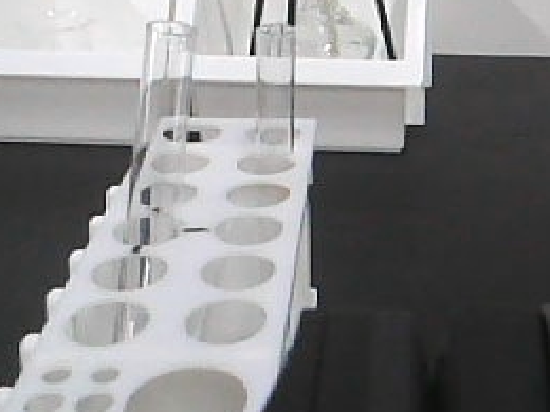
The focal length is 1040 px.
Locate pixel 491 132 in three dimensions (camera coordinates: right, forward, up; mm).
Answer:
(143, 684, 48)

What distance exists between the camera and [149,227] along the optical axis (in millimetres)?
362

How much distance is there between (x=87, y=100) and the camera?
2.184 feet

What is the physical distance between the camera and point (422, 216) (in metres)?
0.58

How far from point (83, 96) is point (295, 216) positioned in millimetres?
328

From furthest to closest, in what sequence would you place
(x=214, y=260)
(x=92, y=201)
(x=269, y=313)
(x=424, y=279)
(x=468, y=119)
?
(x=468, y=119), (x=92, y=201), (x=424, y=279), (x=214, y=260), (x=269, y=313)

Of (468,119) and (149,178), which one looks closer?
(149,178)

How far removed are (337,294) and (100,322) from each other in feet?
0.67

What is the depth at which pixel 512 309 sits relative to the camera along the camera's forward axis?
48.9cm

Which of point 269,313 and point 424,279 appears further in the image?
point 424,279

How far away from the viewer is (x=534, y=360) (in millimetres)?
100

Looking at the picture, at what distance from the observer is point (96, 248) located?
353 millimetres

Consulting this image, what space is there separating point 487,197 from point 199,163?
0.24 meters

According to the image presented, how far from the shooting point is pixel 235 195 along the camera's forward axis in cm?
39.4

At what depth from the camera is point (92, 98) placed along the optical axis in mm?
664

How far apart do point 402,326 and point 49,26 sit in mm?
753

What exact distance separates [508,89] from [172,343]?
0.51 metres

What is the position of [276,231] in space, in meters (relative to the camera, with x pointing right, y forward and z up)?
(0.001, 0.366, -0.009)

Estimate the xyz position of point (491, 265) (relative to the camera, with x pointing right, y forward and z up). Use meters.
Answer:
(0.109, 0.525, -0.031)

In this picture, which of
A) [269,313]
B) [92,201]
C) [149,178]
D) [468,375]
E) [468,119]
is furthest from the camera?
[468,119]

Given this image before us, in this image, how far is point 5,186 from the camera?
0.63 metres

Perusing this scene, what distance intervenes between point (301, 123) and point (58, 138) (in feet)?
0.90

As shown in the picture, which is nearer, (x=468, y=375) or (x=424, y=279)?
(x=468, y=375)
